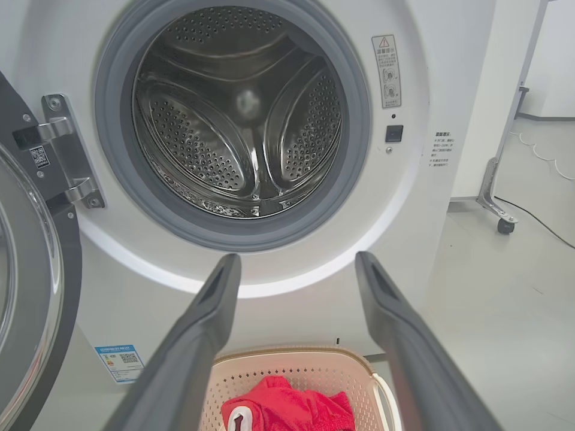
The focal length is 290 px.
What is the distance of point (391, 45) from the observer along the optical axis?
0.996ft

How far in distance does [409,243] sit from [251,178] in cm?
39.0

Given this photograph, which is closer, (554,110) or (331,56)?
(331,56)

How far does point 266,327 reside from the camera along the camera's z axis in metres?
0.471

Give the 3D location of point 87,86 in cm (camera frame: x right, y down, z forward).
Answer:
(-20.7, -13.4, 29.6)

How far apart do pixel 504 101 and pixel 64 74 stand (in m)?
1.127

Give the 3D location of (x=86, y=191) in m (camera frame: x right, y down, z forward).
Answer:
(-0.231, -0.027, 0.335)

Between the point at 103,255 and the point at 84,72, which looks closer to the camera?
the point at 84,72

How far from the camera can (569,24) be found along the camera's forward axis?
2133 mm

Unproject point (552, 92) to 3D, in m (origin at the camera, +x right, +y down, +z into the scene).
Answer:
(2.294, -1.067, 2.374)

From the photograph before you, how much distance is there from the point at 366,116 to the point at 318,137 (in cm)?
33.3

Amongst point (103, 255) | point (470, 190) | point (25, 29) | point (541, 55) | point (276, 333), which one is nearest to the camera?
point (25, 29)

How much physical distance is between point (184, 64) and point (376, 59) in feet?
1.207

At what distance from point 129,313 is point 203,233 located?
6.61 inches

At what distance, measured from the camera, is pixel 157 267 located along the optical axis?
412mm

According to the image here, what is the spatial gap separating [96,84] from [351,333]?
504mm

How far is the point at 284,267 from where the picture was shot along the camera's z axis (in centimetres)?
43.9

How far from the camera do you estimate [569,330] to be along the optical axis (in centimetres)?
61.9

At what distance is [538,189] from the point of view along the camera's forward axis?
124.5 cm

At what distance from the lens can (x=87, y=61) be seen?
0.285 metres

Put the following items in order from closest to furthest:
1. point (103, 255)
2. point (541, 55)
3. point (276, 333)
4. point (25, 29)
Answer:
point (25, 29)
point (103, 255)
point (276, 333)
point (541, 55)

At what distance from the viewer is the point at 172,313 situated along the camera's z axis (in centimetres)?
43.4
